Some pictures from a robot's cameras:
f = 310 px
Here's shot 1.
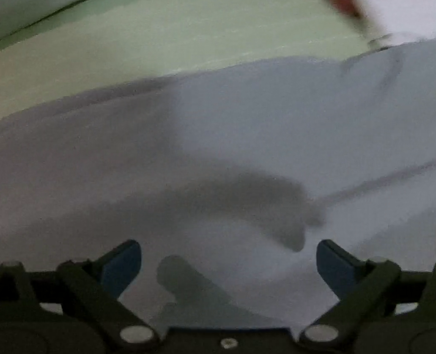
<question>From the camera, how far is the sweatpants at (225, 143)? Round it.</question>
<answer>I'd estimate 22 centimeters.</answer>
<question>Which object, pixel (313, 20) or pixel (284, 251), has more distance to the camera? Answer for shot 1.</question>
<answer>It would be pixel (313, 20).</answer>
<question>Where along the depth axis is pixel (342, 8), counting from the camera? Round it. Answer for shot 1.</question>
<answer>It's about 36 centimeters away.</answer>
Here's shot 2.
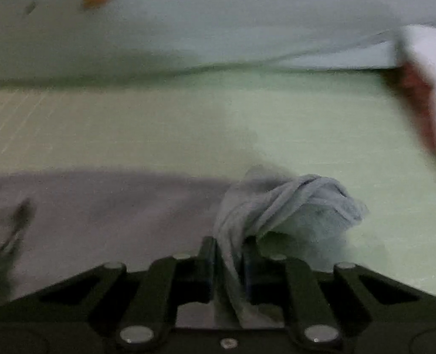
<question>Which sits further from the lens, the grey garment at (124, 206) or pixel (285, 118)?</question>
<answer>Pixel (285, 118) is further away.</answer>
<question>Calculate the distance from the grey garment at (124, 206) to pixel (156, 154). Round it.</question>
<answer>Around 10 centimeters.</answer>
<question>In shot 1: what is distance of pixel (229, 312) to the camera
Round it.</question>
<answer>Roughly 15 centimeters from the viewpoint.</answer>
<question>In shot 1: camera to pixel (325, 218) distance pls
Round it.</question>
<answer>Approximately 18 centimeters.</answer>
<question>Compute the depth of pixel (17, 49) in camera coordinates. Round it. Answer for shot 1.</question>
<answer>Roughly 37 centimeters.</answer>
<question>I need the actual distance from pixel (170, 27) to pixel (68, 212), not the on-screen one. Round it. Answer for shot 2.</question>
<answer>My estimate is 30 centimeters.</answer>
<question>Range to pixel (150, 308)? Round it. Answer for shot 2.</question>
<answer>I'd estimate 6 centimeters.</answer>
